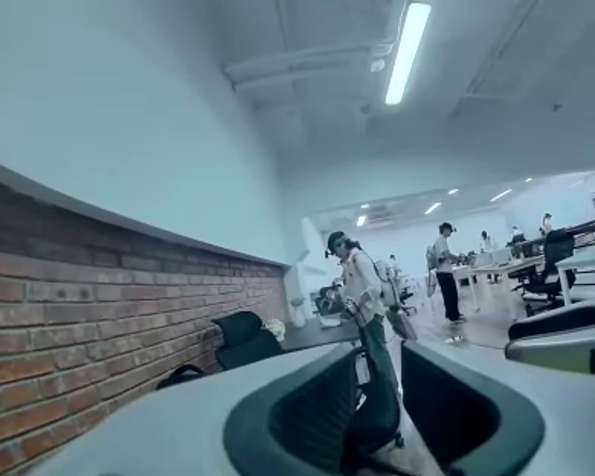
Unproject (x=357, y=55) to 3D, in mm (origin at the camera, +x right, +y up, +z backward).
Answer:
(380, 1430, -1477)

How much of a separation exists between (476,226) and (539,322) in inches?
185.53

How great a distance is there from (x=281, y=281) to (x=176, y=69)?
7.865ft

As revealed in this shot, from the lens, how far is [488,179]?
268.6 centimetres

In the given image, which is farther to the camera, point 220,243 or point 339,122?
point 339,122

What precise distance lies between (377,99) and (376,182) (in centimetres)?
114.6

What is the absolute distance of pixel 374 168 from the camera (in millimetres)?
3071

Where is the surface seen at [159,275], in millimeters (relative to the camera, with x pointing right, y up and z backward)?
(-607, -160, -1002)

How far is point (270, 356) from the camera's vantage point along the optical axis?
49.94 inches

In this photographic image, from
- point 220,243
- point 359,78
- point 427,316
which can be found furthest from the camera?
point 427,316

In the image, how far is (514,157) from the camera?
2.567 m

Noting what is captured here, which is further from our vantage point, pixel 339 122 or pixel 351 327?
pixel 339 122

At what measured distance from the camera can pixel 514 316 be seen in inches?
84.52

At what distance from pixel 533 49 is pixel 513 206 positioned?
9.932 feet

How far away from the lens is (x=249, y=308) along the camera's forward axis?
184.1 cm

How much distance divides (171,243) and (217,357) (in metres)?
0.566

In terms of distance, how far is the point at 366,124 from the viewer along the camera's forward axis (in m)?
3.047

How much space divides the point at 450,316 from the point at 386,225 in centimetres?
228.2

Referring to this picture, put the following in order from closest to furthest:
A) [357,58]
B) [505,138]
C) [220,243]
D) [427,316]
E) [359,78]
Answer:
[220,243] < [357,58] < [359,78] < [505,138] < [427,316]

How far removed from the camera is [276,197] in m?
2.877

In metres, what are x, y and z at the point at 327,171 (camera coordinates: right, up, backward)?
(0.393, 0.940, -3.191)

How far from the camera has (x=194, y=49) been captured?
1150 mm

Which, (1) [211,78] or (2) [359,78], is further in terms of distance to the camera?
(2) [359,78]
